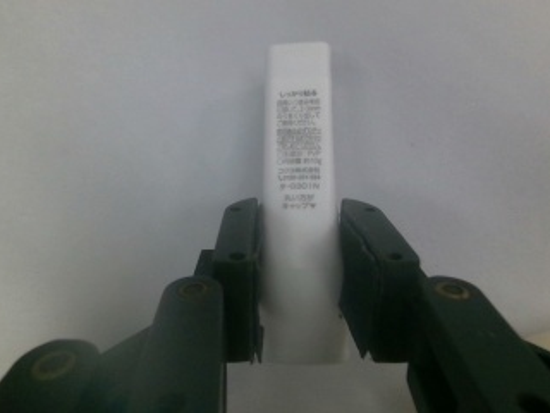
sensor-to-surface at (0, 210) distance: 12.2 cm
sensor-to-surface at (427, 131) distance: 13.2 cm
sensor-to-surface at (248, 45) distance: 13.2 cm
